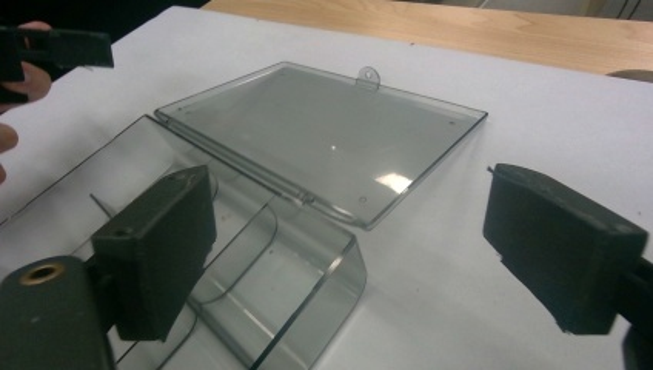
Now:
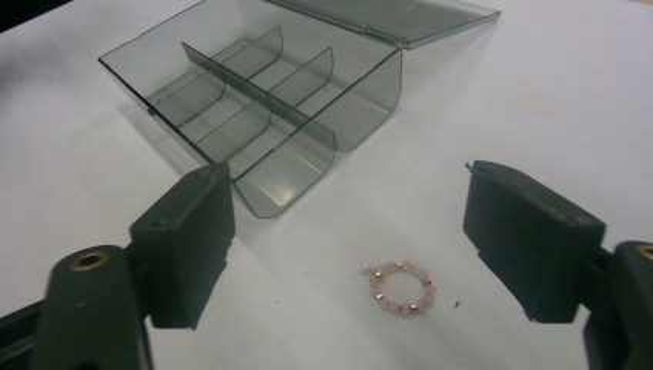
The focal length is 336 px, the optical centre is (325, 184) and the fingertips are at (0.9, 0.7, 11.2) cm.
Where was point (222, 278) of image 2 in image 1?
out of view
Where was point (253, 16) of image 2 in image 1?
[179, 147]
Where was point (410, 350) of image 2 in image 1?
out of view
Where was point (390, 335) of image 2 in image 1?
out of view
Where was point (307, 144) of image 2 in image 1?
out of view
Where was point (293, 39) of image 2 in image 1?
[226, 179]
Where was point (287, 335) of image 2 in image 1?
out of view
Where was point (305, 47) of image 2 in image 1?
[242, 191]
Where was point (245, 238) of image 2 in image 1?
out of view
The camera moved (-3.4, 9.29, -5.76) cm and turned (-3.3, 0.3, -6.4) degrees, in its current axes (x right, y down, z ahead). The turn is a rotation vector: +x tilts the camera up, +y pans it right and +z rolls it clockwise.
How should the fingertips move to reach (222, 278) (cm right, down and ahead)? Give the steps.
Same point in image 1: out of view, so can't triangulate
Depth by eye: about 17.1 cm
Right of the camera = (x - centre x) * depth / focal length = (222 - 325) * 17.1 / 336 = -5.2 cm
Down from the camera = (y - centre y) * depth / focal length = (278 - 184) * 17.1 / 336 = 4.8 cm
From the fingertips = (right, down, depth) - fingertips = (-5.2, 4.8, 17.1) - (0.9, 0.7, 11.2) = (-6.1, 4.1, 5.9) cm
If I closed now, would that point be between the fingertips? no
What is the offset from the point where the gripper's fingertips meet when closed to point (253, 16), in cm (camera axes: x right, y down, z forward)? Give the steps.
Same point in image 1: (179, 147)
Lens distortion: small
Without the rotation = (179, 147) rotated by (3.3, -0.3, 6.4) degrees = (182, 111)
Shift in y = 111 - 16 = 95 px
Pixels from centre = 111 - 184 = -73 px
Depth = (focal length * move down - pixels from centre * move ahead) / shift = (336 * 9.29 - (-73) * (-5.76)) / 95 = (3121.44 - 420.48) / 95 = 2700.96 / 95 = 28.4 cm
Right of the camera: about -6.2 cm
Down from the camera: about -14.4 cm
From the fingertips = (right, down, depth) - fingertips = (-6.2, -14.4, 28.4) - (0.9, 0.7, 11.2) = (-7.1, -15.1, 17.2) cm
If I closed now, would that point be between the fingertips? no
